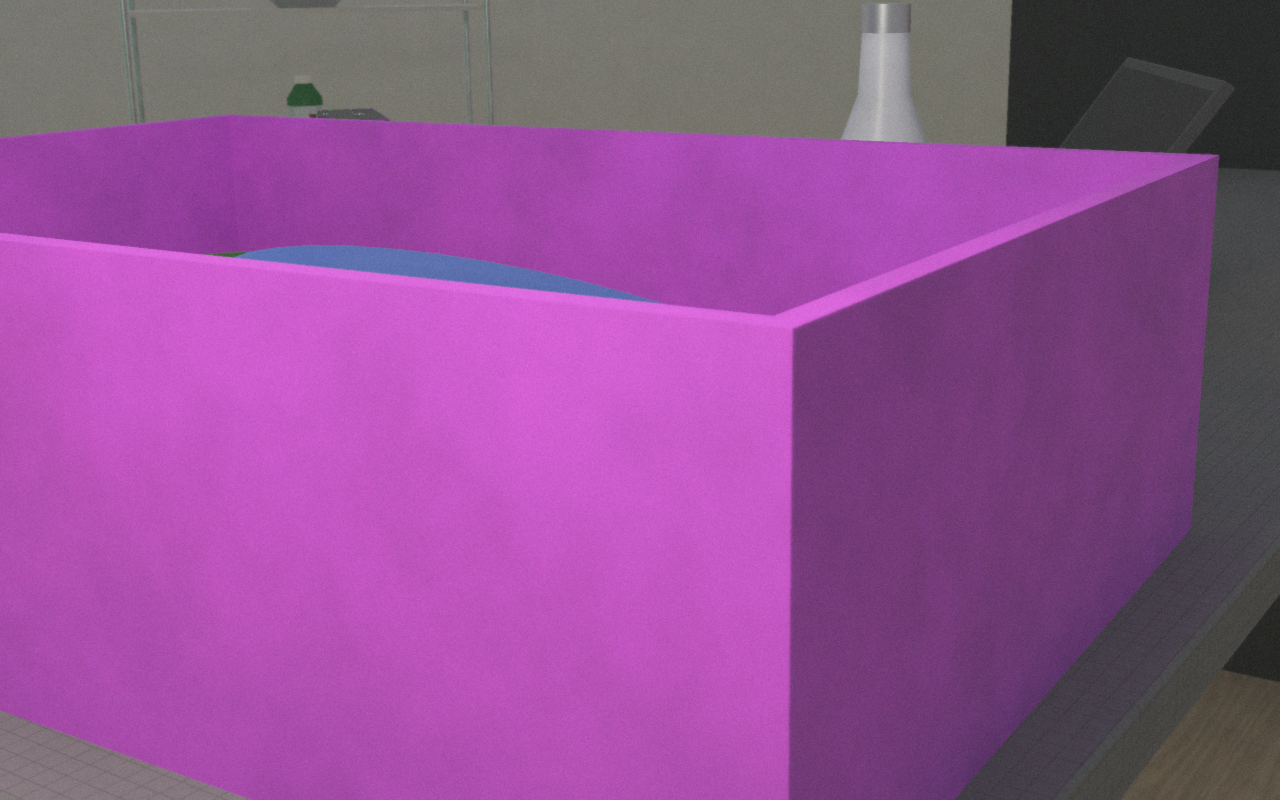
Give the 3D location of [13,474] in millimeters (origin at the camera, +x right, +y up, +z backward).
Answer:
(-208, -25, -525)

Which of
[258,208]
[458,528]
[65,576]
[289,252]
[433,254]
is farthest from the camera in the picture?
[258,208]

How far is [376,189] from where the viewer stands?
0.929 m

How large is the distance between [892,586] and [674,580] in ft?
0.229

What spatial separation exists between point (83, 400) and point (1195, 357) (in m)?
0.459

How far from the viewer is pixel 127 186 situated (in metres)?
0.922

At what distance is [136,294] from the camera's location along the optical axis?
472 millimetres

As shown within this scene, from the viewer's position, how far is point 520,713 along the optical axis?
0.426 metres

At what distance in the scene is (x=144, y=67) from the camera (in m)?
4.306

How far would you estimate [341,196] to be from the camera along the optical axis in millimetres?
945

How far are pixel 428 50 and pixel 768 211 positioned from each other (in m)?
3.157

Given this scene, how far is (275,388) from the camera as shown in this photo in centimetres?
44.9

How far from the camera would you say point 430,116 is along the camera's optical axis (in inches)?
151.53

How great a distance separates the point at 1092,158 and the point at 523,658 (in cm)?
40.2

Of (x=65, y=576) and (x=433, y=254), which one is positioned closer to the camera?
(x=65, y=576)

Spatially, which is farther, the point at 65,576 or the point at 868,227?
the point at 868,227

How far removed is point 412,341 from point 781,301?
40.6 centimetres

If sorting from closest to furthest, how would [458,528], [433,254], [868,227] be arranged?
[458,528] < [433,254] < [868,227]

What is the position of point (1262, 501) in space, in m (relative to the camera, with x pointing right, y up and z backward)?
(0.299, -0.049, -0.761)

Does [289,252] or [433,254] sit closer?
[289,252]

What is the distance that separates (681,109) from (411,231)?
2637 mm

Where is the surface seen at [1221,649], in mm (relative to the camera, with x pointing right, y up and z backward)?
(235, -101, -640)

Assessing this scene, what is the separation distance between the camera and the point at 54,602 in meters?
0.529
